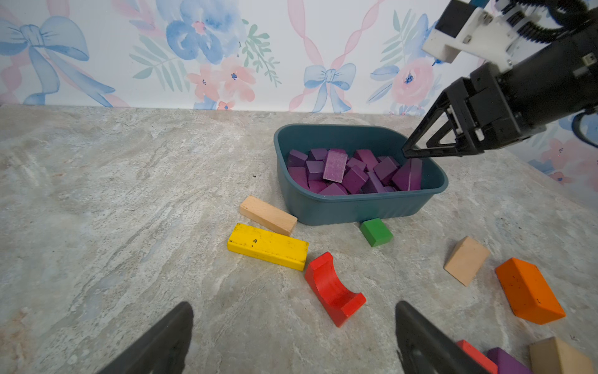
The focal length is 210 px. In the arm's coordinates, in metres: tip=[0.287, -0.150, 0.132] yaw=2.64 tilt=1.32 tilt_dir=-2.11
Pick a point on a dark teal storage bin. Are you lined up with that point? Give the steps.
Dark teal storage bin: at (355, 207)
Spot straight below the gripper: (274, 370)
Offset right in the image ~ 0.088 m
Offset up in the image ~ 0.144 m
Image right, in the arm's axes = (cos(yaw), sin(yaw)) = (cos(2.64), sin(2.64)) = (-0.877, 0.481)
Image up, in the arm's axes = (-sin(yaw), cos(yaw)) = (-0.481, -0.877)
Move = offset right * image right + offset up * image up = 0.088 * (-0.877, 0.481) + 0.144 * (-0.481, -0.877) = (-0.146, -0.084) m
New position = tip + move = (0.287, -0.150) + (-0.146, -0.084) = (0.141, -0.234) m
Distance to move = sqrt((-0.146)**2 + (-0.084)**2) = 0.168 m
Lined up (within 0.02 m)? 0.168 >= 0.02, so no
